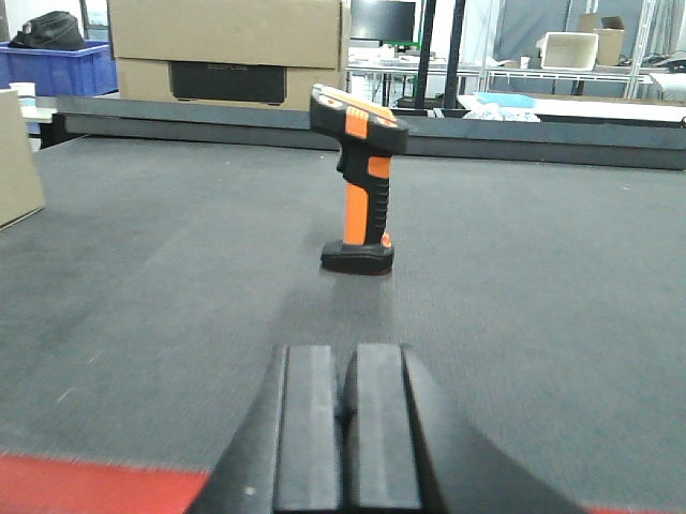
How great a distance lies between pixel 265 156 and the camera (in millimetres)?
1051

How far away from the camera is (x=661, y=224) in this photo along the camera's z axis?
0.729m

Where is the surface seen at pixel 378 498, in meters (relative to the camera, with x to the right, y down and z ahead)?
(0.005, 0.036, 0.073)

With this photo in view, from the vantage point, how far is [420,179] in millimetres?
921

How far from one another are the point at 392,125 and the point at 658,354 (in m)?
0.288

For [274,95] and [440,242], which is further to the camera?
[274,95]

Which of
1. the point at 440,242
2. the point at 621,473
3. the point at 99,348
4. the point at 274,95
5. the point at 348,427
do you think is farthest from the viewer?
the point at 274,95

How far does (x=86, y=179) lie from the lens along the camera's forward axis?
0.855 meters

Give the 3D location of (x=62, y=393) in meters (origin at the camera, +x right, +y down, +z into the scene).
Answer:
(-0.188, 0.103, 0.359)

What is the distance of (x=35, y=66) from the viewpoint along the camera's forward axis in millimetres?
1759

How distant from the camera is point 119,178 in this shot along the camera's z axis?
86.8cm

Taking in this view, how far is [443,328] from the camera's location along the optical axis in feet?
1.492

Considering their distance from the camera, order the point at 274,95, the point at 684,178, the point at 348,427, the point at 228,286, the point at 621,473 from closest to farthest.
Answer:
the point at 348,427 → the point at 621,473 → the point at 228,286 → the point at 684,178 → the point at 274,95

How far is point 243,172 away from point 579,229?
0.541 metres

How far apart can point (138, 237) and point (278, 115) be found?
1.751ft

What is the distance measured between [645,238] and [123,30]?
1000 mm

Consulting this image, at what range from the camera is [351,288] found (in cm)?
52.2

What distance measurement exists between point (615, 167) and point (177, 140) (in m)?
0.893

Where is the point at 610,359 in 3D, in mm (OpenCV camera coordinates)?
(210, 93, 419)

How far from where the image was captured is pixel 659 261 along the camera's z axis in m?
0.605

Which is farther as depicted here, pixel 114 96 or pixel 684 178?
pixel 114 96

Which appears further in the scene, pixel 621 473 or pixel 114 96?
pixel 114 96

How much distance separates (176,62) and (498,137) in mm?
669
